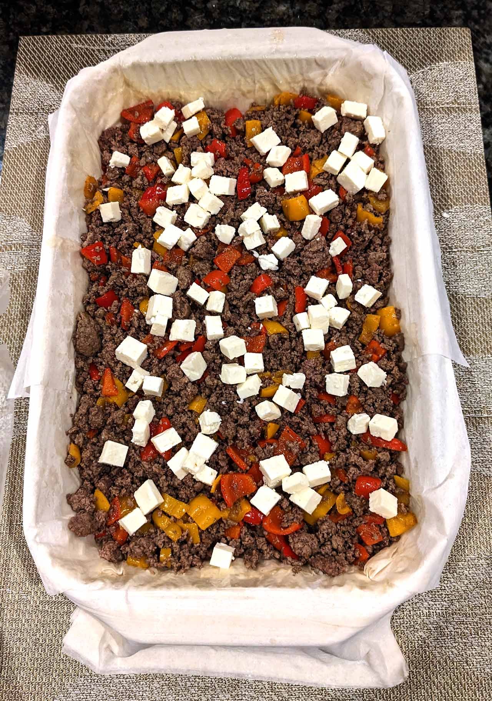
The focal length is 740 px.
the white parchment paper at (426, 402) depth value ... 409 millimeters.
camera depth of the ground beef at (238, 322) ... 450 millimeters.
the white parchment paper at (426, 402) width across ... 249 millimeters.
width of the ground beef at (238, 322) in scene ... 195 millimeters.
